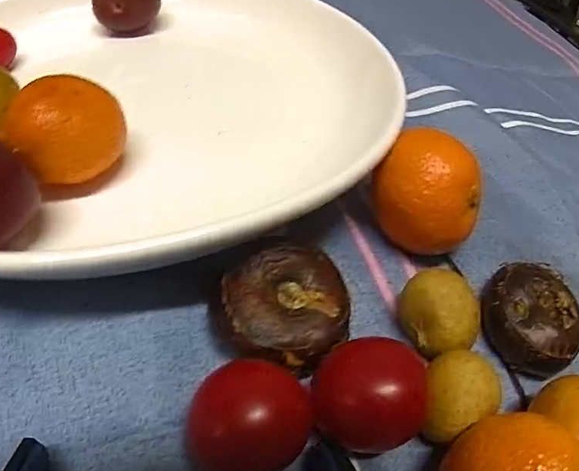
<question>In terms of distance from the camera, by what margin does point (550, 95) exceed point (462, 146) in metres? Return JSON.</question>
<answer>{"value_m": 0.164}</answer>
<question>What depth would a depth sensor at the camera report for point (466, 121) in metres? Return JSON.</question>
<answer>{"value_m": 0.246}</answer>
<question>Range to point (225, 85) in metres? Return JSON.</question>
<answer>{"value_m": 0.223}</answer>
<question>I want to know how far point (29, 465) is from the camera. In metres, please. Return JSON.</question>
<answer>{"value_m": 0.087}</answer>
<question>How far would I have to move to get from point (462, 146) to point (148, 313) in a straight line in metres? Return JSON.</question>
<answer>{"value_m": 0.123}</answer>
